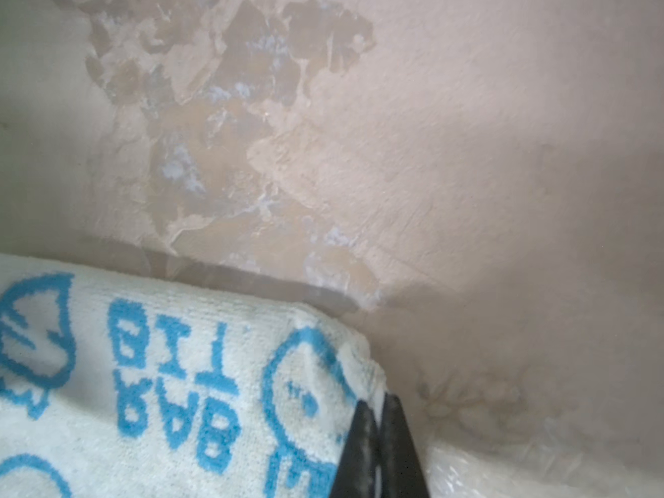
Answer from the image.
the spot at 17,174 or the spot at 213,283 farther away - The spot at 17,174.
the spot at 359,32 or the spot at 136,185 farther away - The spot at 136,185.
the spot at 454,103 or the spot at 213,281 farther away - The spot at 213,281.
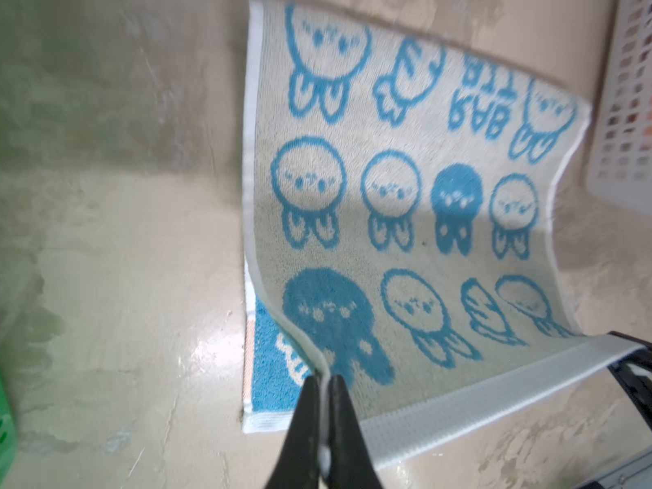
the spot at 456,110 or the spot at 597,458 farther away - The spot at 597,458.
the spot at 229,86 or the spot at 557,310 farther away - The spot at 557,310.
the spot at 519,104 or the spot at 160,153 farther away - The spot at 519,104.
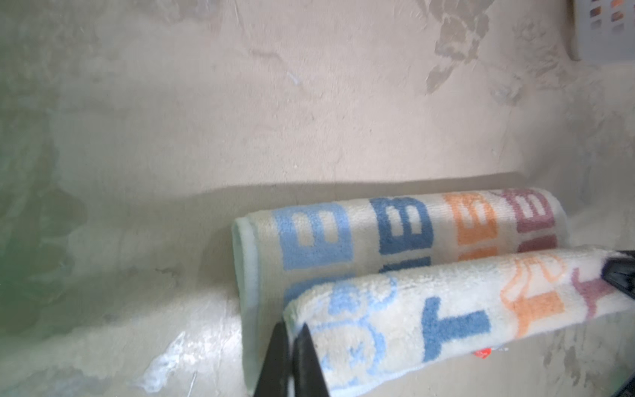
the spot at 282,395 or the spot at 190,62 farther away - The spot at 190,62.
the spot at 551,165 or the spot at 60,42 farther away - The spot at 551,165.
